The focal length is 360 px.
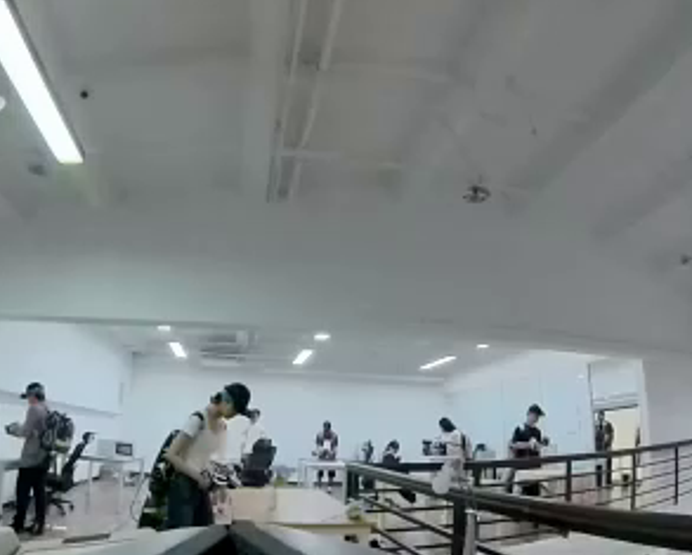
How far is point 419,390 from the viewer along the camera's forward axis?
5.826 meters

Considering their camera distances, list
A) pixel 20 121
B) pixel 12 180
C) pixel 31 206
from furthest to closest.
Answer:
pixel 31 206 > pixel 12 180 > pixel 20 121

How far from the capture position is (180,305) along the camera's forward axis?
9.399 ft

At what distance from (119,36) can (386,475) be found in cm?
335.6

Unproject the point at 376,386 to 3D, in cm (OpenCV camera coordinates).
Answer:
(53.8, 170.7, 564.2)

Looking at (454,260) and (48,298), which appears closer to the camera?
(48,298)

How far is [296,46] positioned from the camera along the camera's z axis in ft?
6.734

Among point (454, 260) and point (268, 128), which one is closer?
point (268, 128)

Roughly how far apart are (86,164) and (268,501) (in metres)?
3.120

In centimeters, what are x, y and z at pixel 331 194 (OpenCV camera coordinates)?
(-12.7, -84.1, 371.7)

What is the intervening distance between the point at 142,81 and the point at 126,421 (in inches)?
175.67

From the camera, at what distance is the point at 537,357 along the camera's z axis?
20.243ft

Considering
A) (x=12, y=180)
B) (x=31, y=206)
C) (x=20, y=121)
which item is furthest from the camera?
(x=31, y=206)

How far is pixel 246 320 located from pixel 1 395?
2.872 meters

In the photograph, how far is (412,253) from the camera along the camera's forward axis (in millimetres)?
3730

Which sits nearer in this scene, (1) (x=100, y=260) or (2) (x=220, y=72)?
(2) (x=220, y=72)

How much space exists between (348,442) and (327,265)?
10.533 feet

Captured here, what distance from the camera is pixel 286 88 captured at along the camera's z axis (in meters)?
2.396

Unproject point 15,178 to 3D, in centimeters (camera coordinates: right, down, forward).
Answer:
(-290.3, -110.1, 237.3)

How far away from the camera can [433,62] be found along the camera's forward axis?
2593mm

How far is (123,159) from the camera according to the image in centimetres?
276.5

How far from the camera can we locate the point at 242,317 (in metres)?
2.988

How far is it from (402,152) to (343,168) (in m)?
0.561
